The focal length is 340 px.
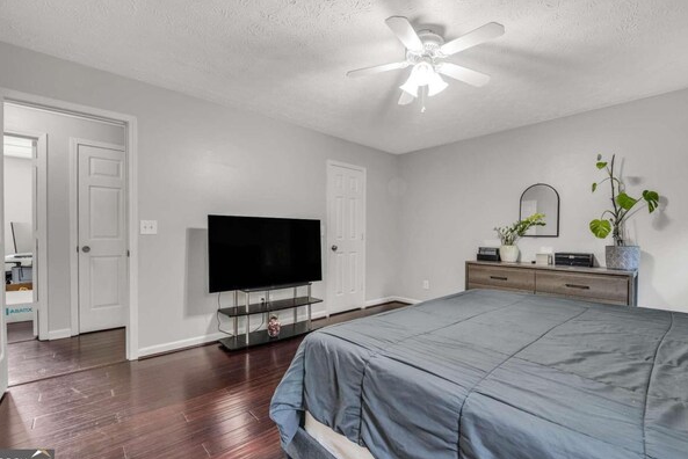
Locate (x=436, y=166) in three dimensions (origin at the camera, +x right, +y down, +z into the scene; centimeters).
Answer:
(131, -89, 469)

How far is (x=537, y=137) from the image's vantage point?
3715 mm

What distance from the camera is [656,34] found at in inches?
79.4

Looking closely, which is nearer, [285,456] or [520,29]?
[285,456]

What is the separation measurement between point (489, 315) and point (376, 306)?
3.12m

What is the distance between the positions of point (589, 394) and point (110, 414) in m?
2.45

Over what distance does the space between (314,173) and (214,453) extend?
119 inches

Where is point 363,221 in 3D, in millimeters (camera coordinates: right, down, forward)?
(285, -108, 4736)

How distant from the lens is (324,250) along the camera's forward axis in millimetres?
4209

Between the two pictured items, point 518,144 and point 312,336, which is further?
point 518,144

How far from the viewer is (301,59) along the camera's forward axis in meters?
2.43

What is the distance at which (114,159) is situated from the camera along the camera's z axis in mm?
3868

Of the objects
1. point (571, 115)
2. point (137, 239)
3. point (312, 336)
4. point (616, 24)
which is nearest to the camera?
point (312, 336)

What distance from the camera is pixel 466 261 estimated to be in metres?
3.96

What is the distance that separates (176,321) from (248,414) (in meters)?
1.45

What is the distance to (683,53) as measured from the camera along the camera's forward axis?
225 centimetres

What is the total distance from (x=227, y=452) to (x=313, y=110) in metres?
2.92

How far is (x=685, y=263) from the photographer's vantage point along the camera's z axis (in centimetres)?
282

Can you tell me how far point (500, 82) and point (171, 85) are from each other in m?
2.80

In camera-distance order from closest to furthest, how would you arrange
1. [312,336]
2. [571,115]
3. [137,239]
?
[312,336], [137,239], [571,115]

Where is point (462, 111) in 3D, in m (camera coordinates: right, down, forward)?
(1.21, -1.20, 3.38)

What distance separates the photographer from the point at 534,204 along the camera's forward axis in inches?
147

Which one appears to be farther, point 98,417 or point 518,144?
point 518,144
